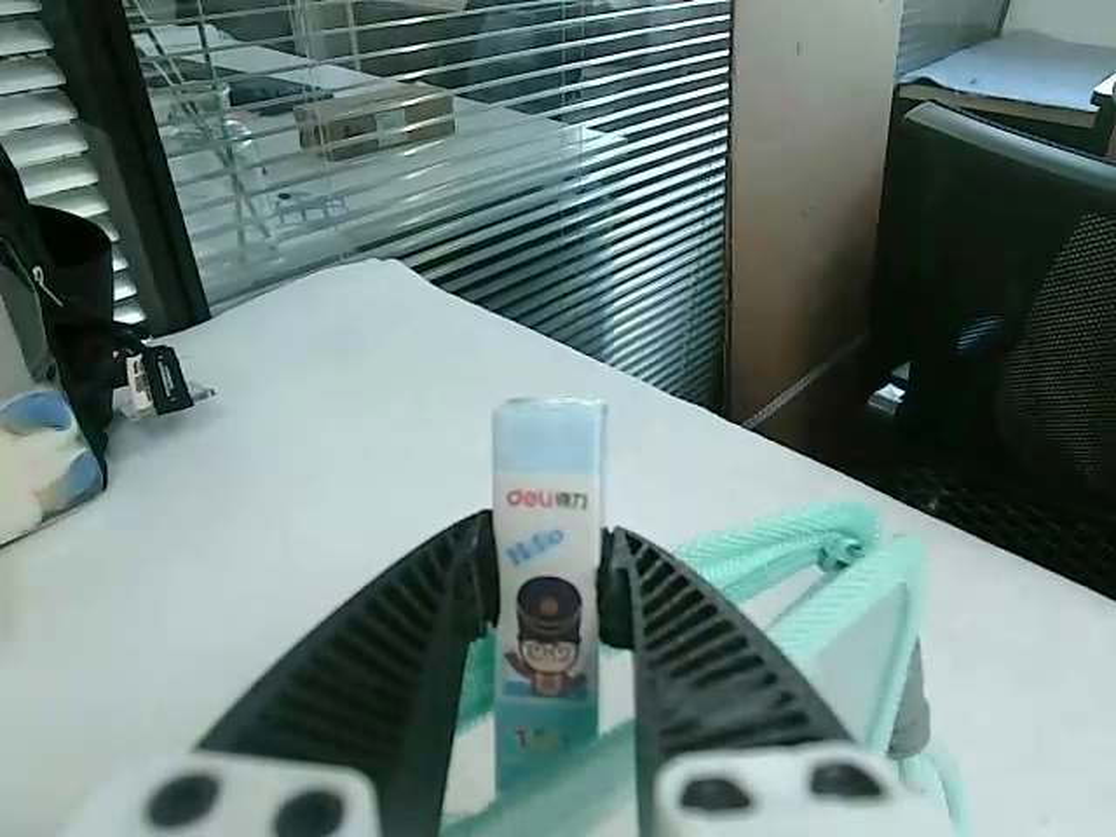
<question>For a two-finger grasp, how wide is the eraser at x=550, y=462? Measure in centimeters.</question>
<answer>about 1.7 cm</answer>
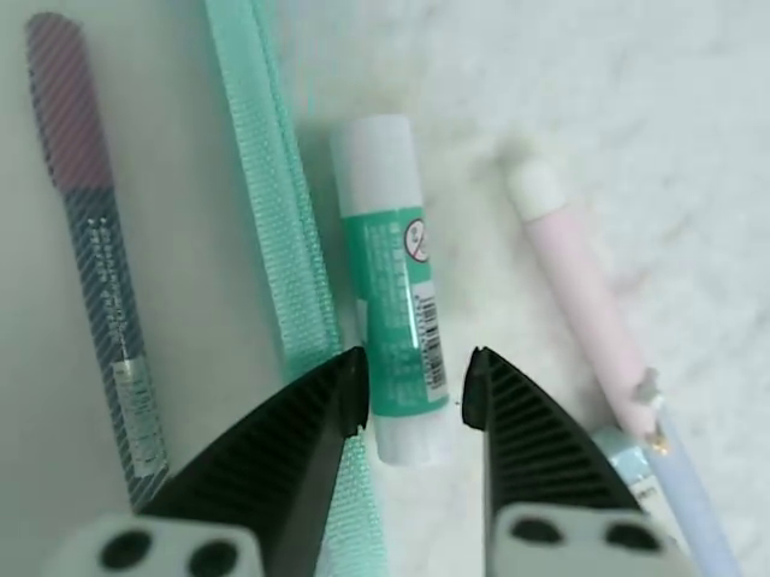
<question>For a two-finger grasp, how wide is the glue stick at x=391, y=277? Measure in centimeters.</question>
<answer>about 2.1 cm</answer>
